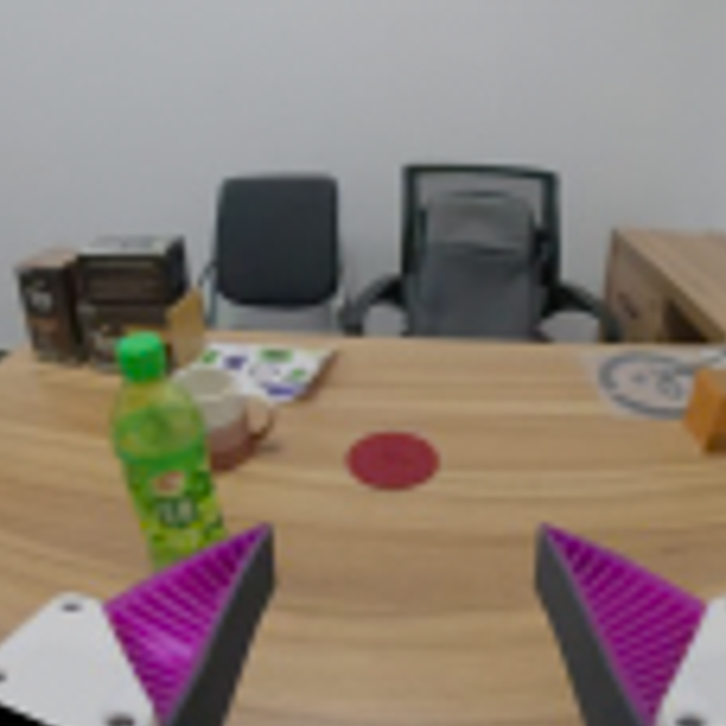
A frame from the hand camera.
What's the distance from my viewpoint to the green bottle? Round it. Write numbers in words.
thirty-three centimetres
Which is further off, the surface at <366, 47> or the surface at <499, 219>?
the surface at <366, 47>
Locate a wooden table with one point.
<398, 563>
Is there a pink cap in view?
no
